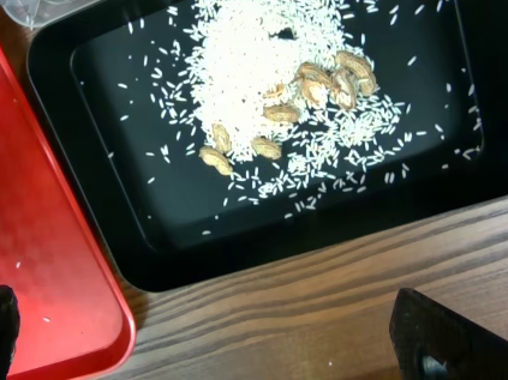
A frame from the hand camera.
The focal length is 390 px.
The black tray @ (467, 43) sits 244 mm from the gripper's fingertips.
